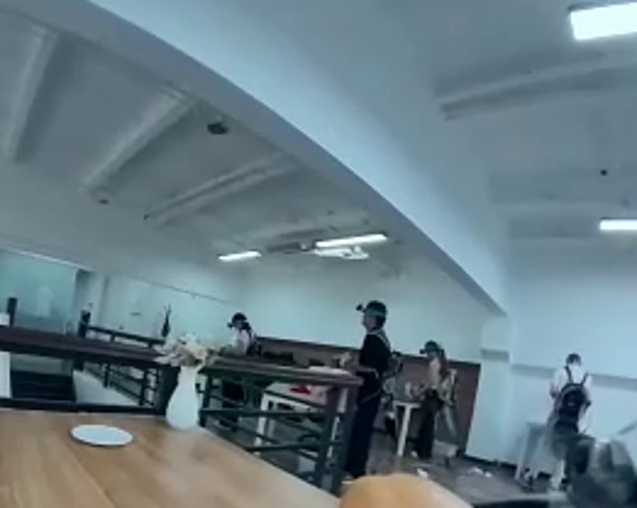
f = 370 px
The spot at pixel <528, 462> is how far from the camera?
Approximately 433 cm.
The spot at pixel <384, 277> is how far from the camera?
Approximately 634 cm.
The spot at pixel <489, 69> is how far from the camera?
Approximately 312 cm.
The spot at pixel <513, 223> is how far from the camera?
Approximately 527 cm.
